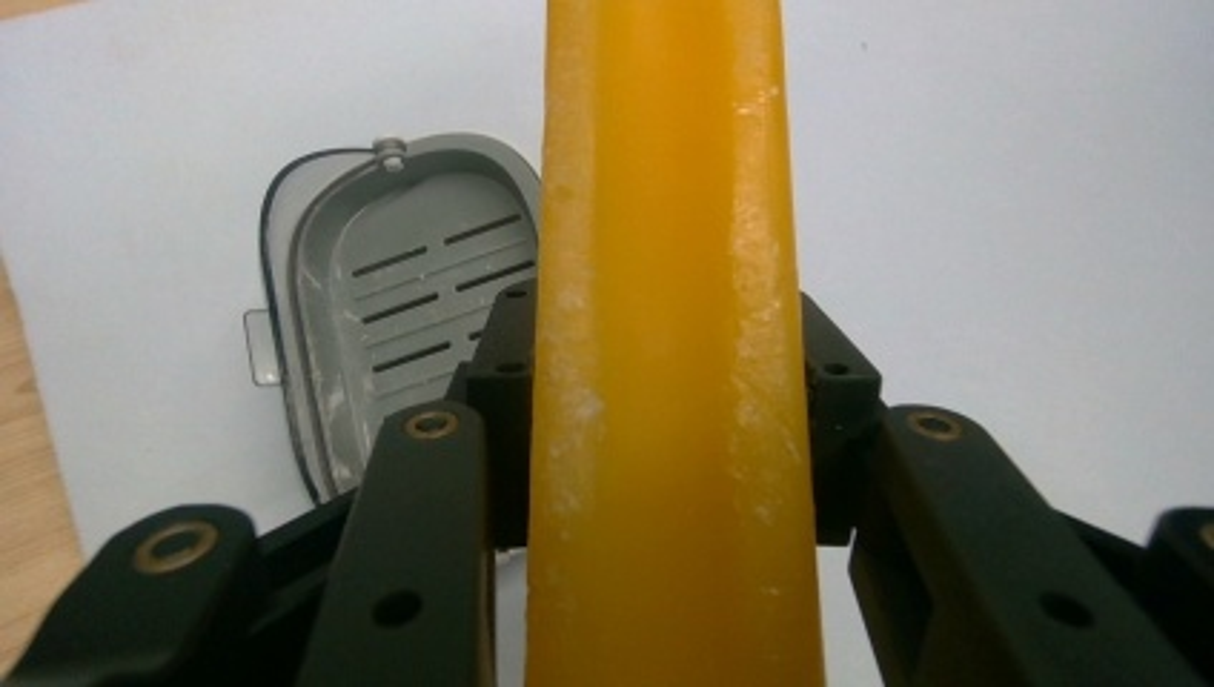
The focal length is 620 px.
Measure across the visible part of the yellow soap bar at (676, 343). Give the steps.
True size ~ 3.2 cm
Edges: (536, 343), (800, 343)
Size in pixels = 800 - 536 = 264 px
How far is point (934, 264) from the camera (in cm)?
26.3
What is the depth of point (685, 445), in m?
0.071
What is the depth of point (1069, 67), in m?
0.308
